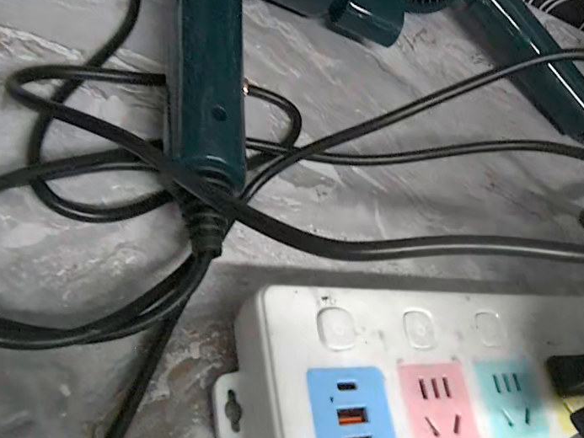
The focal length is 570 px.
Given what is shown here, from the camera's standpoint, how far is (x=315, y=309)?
0.215 meters

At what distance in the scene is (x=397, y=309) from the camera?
9.19 inches

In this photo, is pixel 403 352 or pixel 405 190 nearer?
pixel 403 352

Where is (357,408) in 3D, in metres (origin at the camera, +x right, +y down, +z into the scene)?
(0.025, 0.066, 0.202)

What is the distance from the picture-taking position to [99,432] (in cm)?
18.9

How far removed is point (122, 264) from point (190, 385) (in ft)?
0.168

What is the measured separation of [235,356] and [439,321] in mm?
89

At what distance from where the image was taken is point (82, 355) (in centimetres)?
20.0

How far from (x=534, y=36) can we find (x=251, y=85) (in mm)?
216

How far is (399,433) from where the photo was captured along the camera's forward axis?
0.203 m

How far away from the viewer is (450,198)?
1.093 ft

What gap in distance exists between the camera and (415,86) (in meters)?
0.370

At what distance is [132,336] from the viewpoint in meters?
0.211

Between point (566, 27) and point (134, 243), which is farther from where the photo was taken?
point (566, 27)

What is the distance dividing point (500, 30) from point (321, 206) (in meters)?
0.209

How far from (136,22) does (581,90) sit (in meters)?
0.301

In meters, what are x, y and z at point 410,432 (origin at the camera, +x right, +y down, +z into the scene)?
(0.045, 0.076, 0.206)

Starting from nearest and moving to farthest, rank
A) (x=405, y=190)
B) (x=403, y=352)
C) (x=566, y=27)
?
(x=403, y=352), (x=405, y=190), (x=566, y=27)

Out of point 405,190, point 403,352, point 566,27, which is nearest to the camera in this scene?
point 403,352

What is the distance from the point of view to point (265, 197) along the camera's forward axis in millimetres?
271

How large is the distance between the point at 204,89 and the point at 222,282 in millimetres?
73

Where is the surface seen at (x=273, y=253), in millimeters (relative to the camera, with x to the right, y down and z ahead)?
(-8, 16, 257)
